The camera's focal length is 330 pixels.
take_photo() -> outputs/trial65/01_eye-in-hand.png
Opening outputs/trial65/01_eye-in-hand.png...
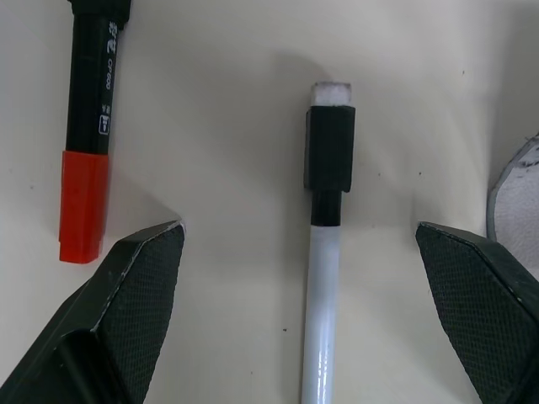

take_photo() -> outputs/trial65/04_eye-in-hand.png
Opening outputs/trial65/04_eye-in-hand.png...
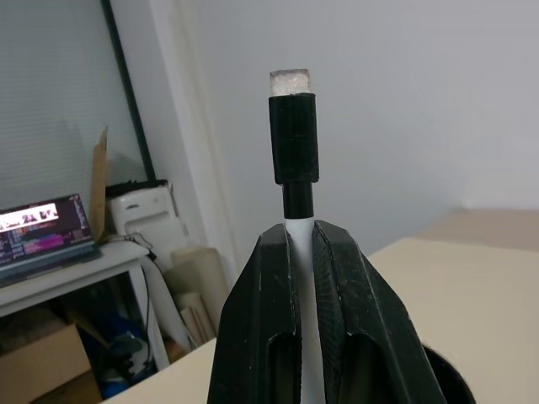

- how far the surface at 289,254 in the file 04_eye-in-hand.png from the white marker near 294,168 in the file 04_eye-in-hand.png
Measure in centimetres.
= 2.4
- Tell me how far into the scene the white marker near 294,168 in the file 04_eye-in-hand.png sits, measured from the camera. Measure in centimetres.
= 9.0
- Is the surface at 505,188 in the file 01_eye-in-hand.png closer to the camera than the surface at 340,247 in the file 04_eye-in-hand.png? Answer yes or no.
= No
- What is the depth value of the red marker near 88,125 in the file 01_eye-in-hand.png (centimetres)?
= 9.2
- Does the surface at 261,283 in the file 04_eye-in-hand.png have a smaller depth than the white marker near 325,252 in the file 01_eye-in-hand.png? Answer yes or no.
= Yes
